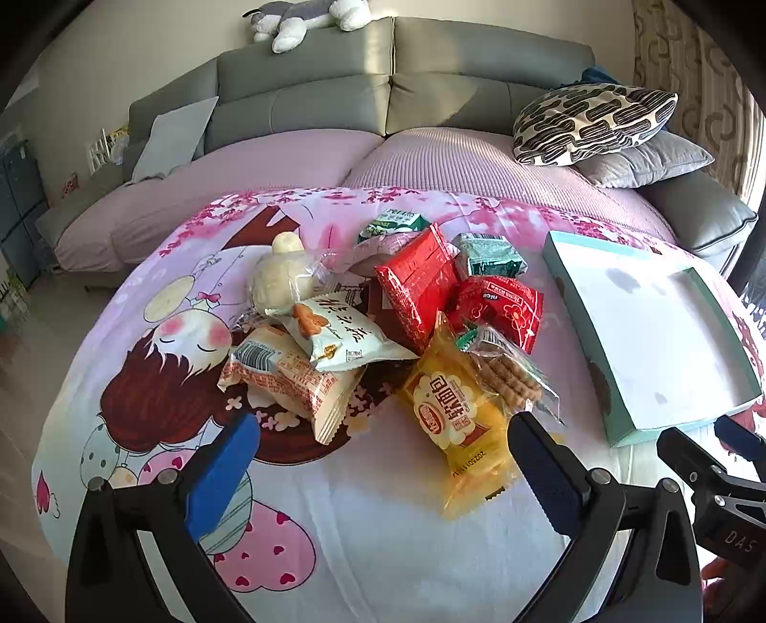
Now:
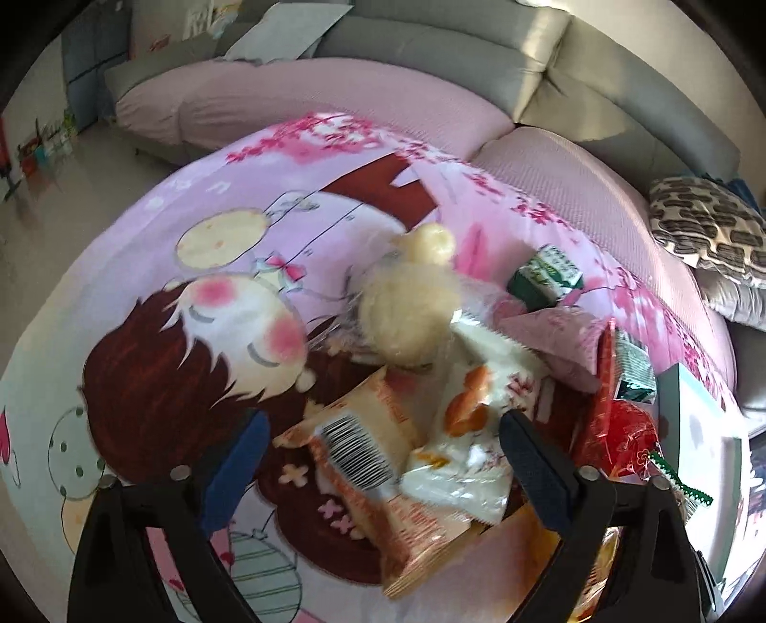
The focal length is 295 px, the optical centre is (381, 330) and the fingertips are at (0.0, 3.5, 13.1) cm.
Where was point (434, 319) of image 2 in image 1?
[285, 279]
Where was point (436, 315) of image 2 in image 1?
[285, 276]
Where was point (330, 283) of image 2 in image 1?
[236, 295]
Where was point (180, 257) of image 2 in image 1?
[147, 318]
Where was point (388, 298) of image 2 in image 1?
[260, 281]
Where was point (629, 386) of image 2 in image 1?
[484, 265]
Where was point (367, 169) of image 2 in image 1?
[250, 224]
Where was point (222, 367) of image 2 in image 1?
[184, 362]
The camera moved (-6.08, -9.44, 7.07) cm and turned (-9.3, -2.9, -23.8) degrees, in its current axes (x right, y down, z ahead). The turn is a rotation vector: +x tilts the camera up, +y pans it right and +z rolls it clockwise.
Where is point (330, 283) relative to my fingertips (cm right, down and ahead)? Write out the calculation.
In image 1: (236, 295)
Lens distortion: too large to triangulate
Depth ~ 17.6 cm
Right of the camera = (x - centre x) * depth / focal length = (330 - 381) * 17.6 / 295 = -3.0 cm
Down from the camera = (y - centre y) * depth / focal length = (283 - 330) * 17.6 / 295 = -2.8 cm
From the fingertips = (right, down, depth) - fingertips = (-3.0, -2.8, 17.6) - (0.0, 3.5, 13.1) = (-3.0, -6.3, 4.5) cm
Between the fingers? no
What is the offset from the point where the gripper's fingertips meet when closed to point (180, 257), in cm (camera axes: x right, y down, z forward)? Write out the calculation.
In image 1: (147, 318)
Lens distortion: too large to triangulate
Depth ~ 16.3 cm
Right of the camera ~ -13.8 cm
Down from the camera ~ -5.0 cm
From the fingertips = (right, down, depth) - fingertips = (-13.8, -5.0, 16.3) - (0.0, 3.5, 13.1) = (-13.8, -8.5, 3.2) cm
Between the fingers? no
